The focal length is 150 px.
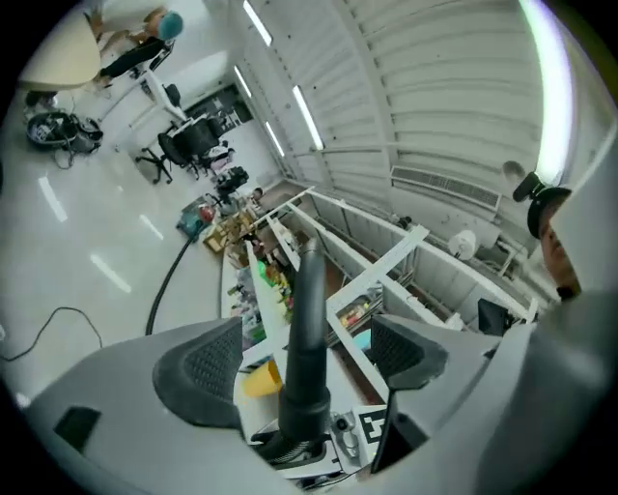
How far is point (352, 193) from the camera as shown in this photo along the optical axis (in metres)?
3.299

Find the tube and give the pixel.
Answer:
(309, 320)

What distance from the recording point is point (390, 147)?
1.563 metres

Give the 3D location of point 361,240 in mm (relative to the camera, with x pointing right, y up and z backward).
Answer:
(695, 84, -1933)

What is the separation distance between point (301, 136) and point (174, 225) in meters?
3.825

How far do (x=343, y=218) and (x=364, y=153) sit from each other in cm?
132.0

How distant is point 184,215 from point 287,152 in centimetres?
428.2

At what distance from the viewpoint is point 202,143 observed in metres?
1.655

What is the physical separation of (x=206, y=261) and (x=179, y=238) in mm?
467

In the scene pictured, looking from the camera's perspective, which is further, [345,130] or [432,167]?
[345,130]

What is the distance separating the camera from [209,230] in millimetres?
2249

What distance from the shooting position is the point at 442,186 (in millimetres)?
1156

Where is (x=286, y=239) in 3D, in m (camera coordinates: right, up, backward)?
(-0.332, 0.098, -1.981)

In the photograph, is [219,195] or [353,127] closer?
[353,127]

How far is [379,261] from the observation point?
1.004 metres

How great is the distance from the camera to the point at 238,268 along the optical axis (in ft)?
6.619

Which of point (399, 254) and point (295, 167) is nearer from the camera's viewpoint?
point (399, 254)

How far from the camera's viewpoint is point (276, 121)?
13.194 feet
